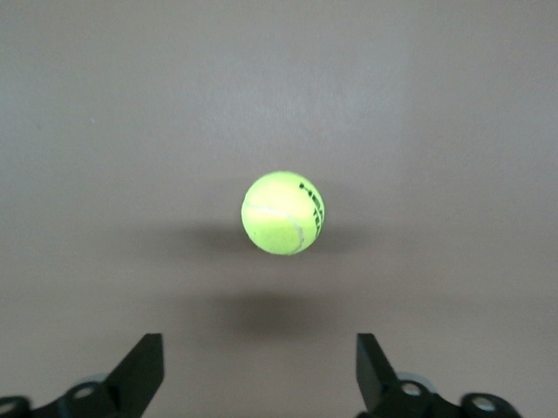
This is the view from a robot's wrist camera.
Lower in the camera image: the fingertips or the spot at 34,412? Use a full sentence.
In the camera image, the spot at 34,412 appears lower than the fingertips.

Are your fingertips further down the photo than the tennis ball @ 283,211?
Yes.

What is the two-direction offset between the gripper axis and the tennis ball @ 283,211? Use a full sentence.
The in-plane displacement from the gripper axis to the tennis ball @ 283,211 amounts to 12 millimeters to the right and 56 millimeters up.

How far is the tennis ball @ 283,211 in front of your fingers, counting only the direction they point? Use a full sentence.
Along where the gripper points, the separation between its tips and the tennis ball @ 283,211 is 88 millimeters.

